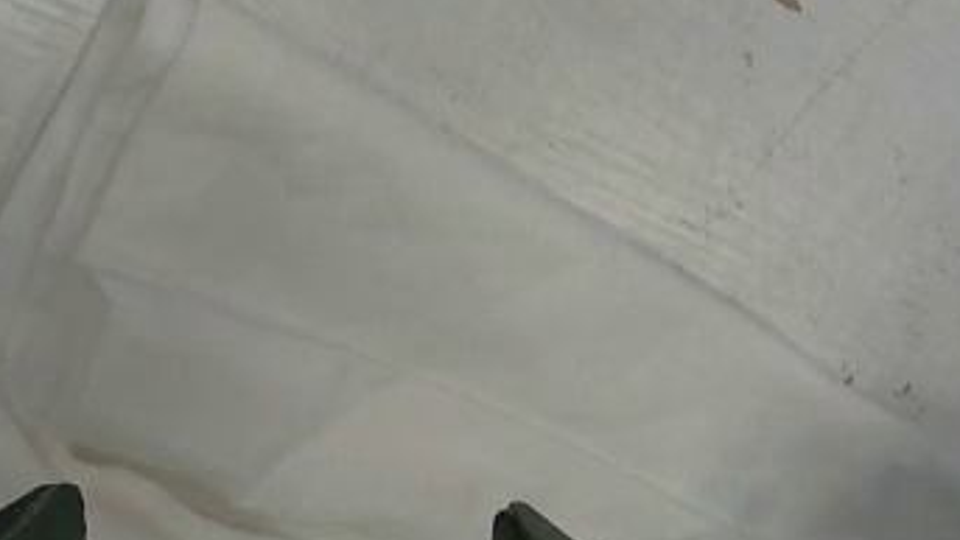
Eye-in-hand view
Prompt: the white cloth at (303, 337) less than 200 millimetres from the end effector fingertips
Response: yes

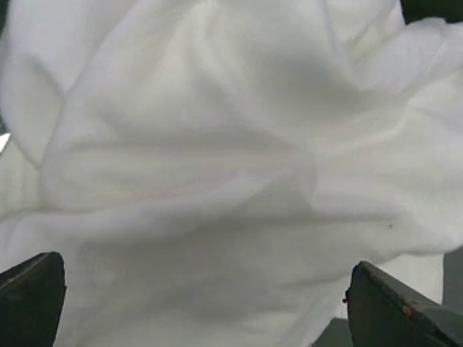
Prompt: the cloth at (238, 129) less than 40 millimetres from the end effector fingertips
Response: no

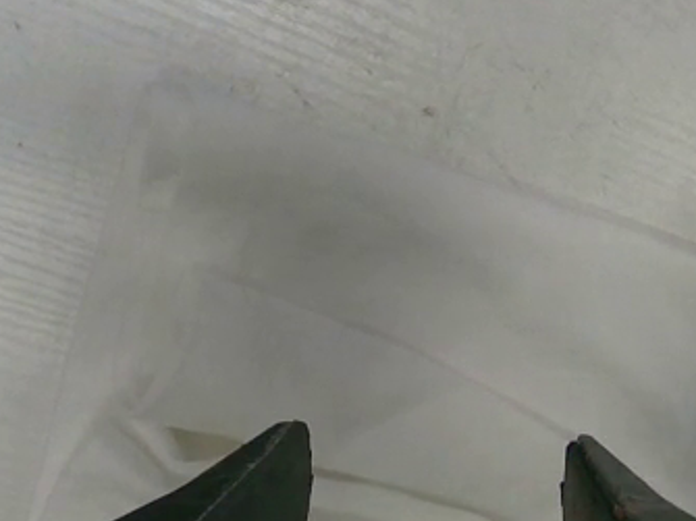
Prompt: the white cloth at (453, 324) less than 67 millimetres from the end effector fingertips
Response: no

